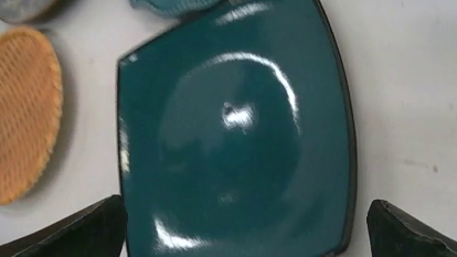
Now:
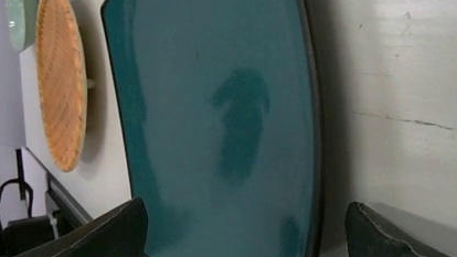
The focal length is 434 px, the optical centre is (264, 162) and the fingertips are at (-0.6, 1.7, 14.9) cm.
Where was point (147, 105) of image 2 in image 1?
[161, 143]
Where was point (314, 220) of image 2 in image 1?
[349, 210]
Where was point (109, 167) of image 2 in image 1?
[57, 203]
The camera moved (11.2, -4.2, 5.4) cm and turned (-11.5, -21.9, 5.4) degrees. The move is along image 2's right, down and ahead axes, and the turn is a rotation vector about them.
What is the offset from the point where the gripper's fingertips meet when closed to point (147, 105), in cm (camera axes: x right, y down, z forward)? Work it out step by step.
Same point in image 1: (161, 143)
Lens distortion: small
With the camera's turn undone = (161, 143) rotated by (11.5, 21.9, -5.4) degrees = (323, 56)
Shift in x = 323 - 147 = 176 px
Pixels from centre = 323 - 264 = 59 px
Depth = (focal length * move right - pixels from centre * move ahead) / shift = (434 * 11.2 - 59 * 5.4) / 176 = (4860.8 - 318.6) / 176 = 4542.2 / 176 = 25.8 cm
Right of the camera = (x - centre x) * depth / focal length = (147 - 264) * 25.8 / 434 = -7.0 cm
Down from the camera = (y - centre y) * depth / focal length = (105 - 162) * 25.8 / 434 = -3.4 cm
From the fingertips = (right, down, depth) - fingertips = (-7.0, -3.4, 25.8) - (-0.6, 1.7, 14.9) = (-6.4, -5.1, 10.9) cm
Between the fingers? no
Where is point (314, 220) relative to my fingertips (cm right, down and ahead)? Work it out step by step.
Same point in image 1: (349, 210)
Lens distortion: small
With the camera's turn undone = (349, 210) rotated by (11.5, 21.9, -5.4) degrees = (547, 104)
Shift in x = 547 - 314 = 233 px
Pixels from centre = 547 - 264 = 283 px
Depth = (focal length * move right - pixels from centre * move ahead) / shift = (434 * 11.2 - 283 * 5.4) / 233 = (4860.8 - 1528.2) / 233 = 3332.6 / 233 = 14.3 cm
Right of the camera = (x - centre x) * depth / focal length = (314 - 264) * 14.3 / 434 = 1.6 cm
Down from the camera = (y - centre y) * depth / focal length = (220 - 162) * 14.3 / 434 = 1.9 cm
From the fingertips = (right, down, depth) - fingertips = (1.6, 1.9, 14.3) - (-0.6, 1.7, 14.9) = (2.2, 0.2, -0.6) cm
Between the fingers? maybe
